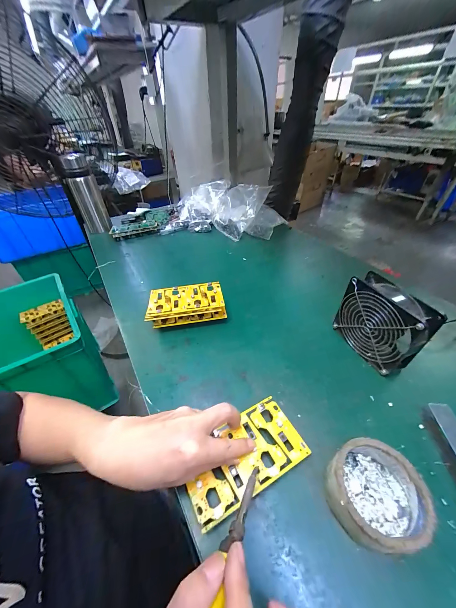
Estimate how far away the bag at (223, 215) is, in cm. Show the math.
Opposite edges: (176, 209), (286, 221)
True span: about 37.7 cm
Span in the image = sqrt((286 - 176)^2 + (221 - 209)^2) = 111 px
Focal length: about 230 px
Distance from the camera = focal length * true span / span in the image = 230 * 37.7 / 111 = 78.1 cm
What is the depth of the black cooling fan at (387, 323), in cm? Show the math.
Opposite edges: (347, 284), (434, 336)
True span: about 15.8 cm
Span in the image = sqrt((434 - 347)^2 + (336 - 284)^2) = 101 px
Distance from the camera = focal length * true span / span in the image = 230 * 15.8 / 101 = 36.0 cm
